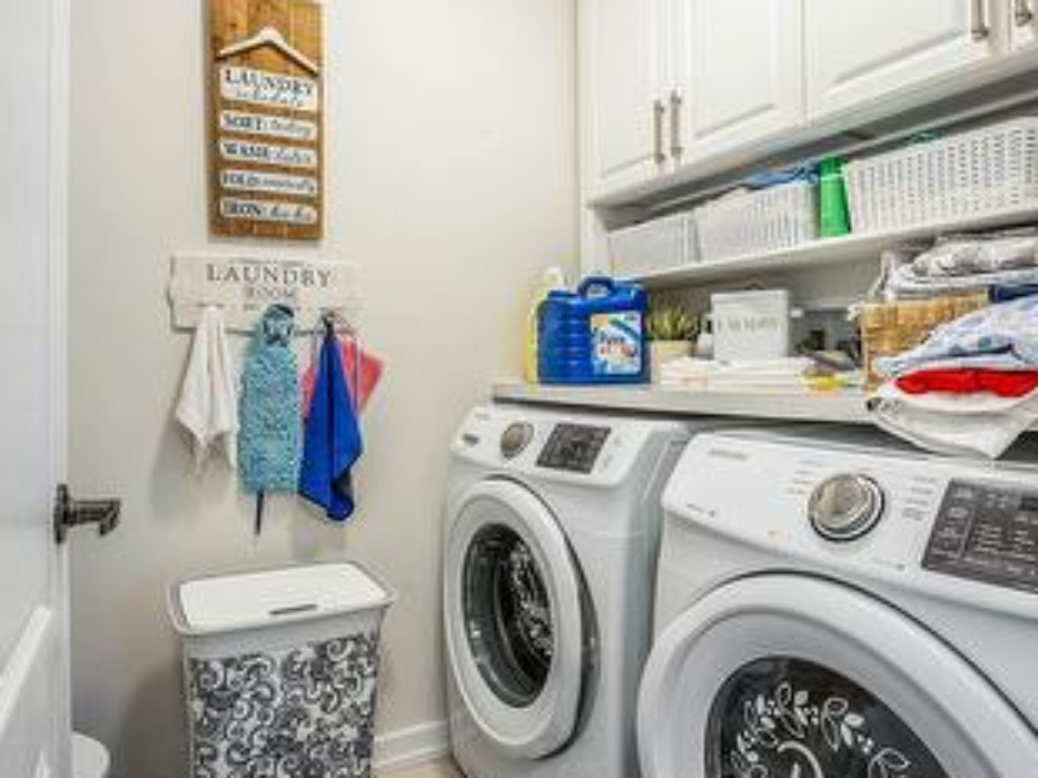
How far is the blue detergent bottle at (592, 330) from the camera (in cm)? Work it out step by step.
Edges: (535, 330), (647, 330)
Actual span ≈ 29.5 cm
Span in the image = 647 − 535 = 112 px
Focal length ≈ 680 px
Depth = focal length × actual span ÷ span in the image = 680 × 29.5 ÷ 112 = 179.1 cm
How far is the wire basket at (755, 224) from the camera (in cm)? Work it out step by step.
Edges: (694, 229), (816, 208)
Actual span ≈ 30.0 cm
Span in the image = √((816 − 694)² + (229 − 208)²) = 124 px
Depth = focal length × actual span ÷ span in the image = 680 × 30.0 ÷ 124 = 164.5 cm
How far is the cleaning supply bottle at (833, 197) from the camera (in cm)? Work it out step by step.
Edges: (828, 158), (836, 237)
Actual span ≈ 17.9 cm
Span in the image = √((836 − 828)² + (237 − 158)²) = 79 px
Depth = focal length × actual span ÷ span in the image = 680 × 17.9 ÷ 79 = 154.1 cm
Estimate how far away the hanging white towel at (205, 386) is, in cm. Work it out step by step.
Edges: (208, 304), (204, 459)
Actual span ≈ 37.4 cm
Span in the image = √((208 − 204)² + (459 − 304)²) = 155 px
Depth = focal length × actual span ÷ span in the image = 680 × 37.4 ÷ 155 = 164.1 cm
